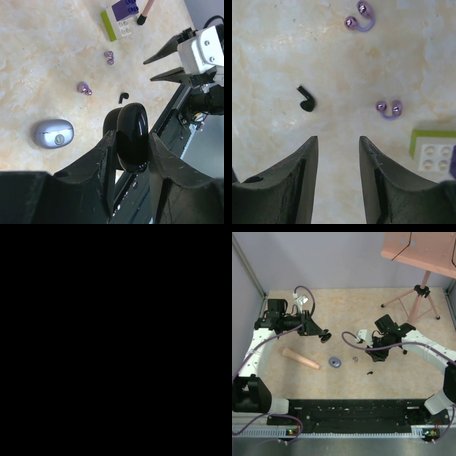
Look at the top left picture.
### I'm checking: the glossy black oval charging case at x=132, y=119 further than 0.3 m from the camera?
No.

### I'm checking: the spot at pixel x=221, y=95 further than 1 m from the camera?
No.

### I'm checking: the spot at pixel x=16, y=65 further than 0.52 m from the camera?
No.

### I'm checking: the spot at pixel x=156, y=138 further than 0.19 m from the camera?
No.

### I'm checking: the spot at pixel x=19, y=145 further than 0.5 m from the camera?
No.

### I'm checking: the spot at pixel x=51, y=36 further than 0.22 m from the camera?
Yes.

